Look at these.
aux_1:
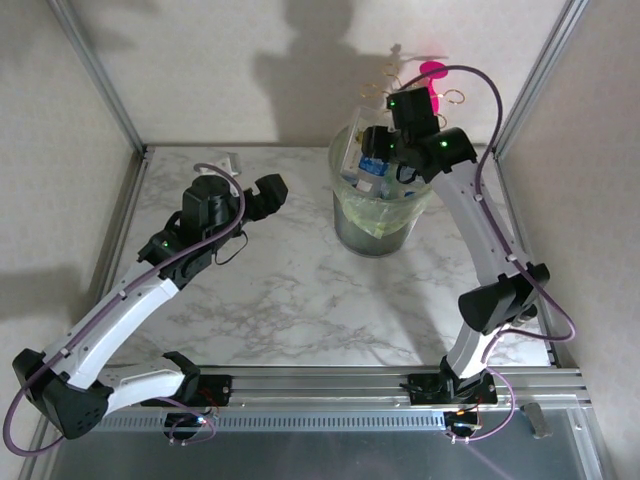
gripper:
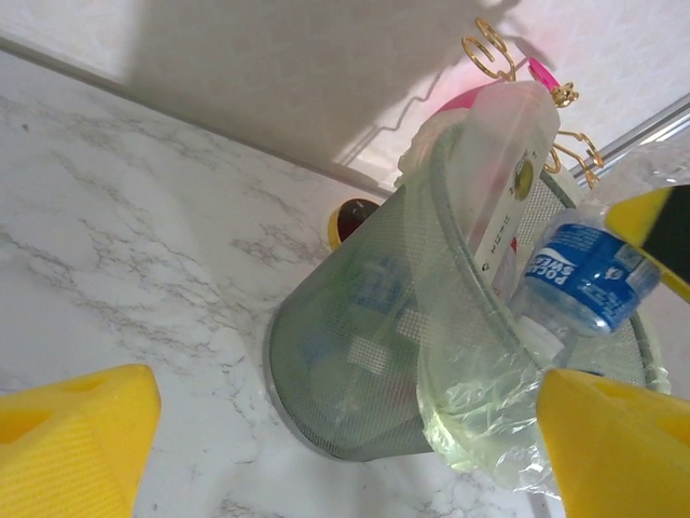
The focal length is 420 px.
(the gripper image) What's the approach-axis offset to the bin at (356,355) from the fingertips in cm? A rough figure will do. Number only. 19
